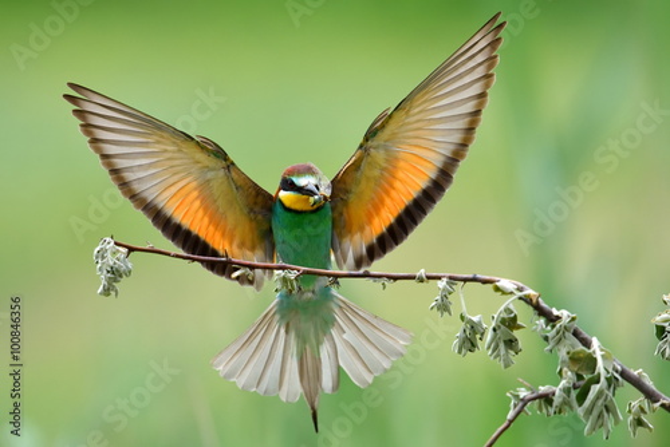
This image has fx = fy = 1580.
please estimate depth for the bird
112.2 centimeters
